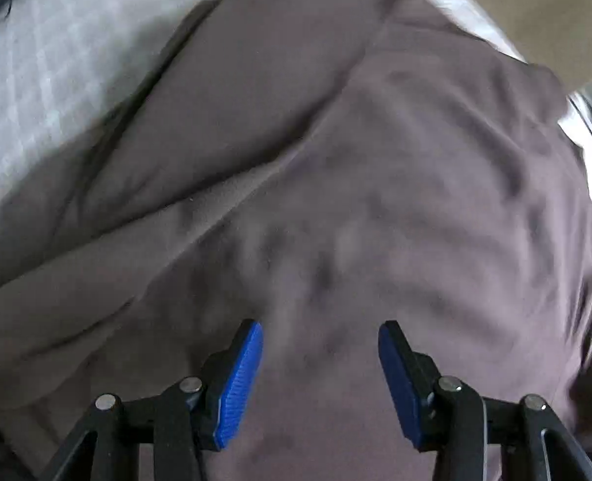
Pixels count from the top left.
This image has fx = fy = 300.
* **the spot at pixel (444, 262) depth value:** 13.8 centimeters.
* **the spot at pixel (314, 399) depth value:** 11.8 centimeters.
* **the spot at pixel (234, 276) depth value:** 12.6 centimeters.
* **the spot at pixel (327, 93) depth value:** 14.6 centimeters.
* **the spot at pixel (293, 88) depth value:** 14.0 centimeters.
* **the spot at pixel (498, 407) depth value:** 6.1 centimeters.
